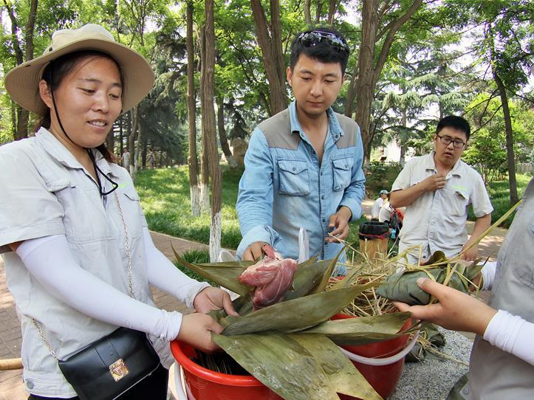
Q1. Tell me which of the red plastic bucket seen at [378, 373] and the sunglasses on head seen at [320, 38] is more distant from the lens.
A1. The sunglasses on head.

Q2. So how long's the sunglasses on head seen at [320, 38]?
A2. 14.4 centimeters.

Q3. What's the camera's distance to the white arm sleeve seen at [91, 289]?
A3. 87.0 centimeters.

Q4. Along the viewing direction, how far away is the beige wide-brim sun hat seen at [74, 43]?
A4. 93.7 centimeters.

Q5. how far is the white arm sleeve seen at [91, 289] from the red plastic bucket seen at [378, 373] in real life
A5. 60.3 centimeters.

